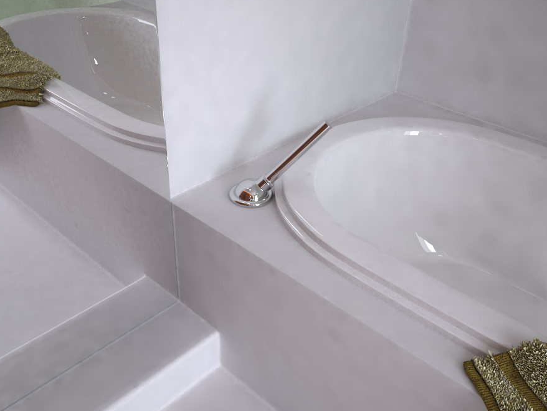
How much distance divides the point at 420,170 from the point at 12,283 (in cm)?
121

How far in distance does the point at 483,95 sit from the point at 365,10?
484 millimetres

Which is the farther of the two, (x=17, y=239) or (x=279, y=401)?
(x=279, y=401)

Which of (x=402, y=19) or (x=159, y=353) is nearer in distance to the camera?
(x=159, y=353)

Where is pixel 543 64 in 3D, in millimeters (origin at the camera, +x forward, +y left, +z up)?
(1638, -802, 418)

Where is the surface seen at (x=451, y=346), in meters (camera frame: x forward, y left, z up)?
(1.00, -0.32, -0.25)

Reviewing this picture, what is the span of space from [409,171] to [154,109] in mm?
888

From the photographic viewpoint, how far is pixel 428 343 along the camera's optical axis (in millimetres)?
1005

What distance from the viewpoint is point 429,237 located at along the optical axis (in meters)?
1.81

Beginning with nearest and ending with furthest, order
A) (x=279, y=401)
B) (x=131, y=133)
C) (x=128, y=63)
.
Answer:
(x=128, y=63) < (x=131, y=133) < (x=279, y=401)

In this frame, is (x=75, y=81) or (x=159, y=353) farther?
(x=159, y=353)

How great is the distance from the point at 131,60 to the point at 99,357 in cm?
73

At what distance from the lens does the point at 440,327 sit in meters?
1.02

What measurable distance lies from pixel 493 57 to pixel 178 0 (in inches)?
41.8

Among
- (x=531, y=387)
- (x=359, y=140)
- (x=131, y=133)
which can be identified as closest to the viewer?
(x=531, y=387)

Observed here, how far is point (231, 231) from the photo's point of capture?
127 cm

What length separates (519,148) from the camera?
1.61m

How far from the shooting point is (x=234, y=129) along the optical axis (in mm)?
1447

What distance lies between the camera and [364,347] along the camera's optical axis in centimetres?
107

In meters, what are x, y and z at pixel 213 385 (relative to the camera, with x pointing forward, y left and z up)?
(1.46, 0.16, -0.47)

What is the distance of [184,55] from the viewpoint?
48.1 inches

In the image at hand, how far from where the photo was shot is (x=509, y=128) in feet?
5.85

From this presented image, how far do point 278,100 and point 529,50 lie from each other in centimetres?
78
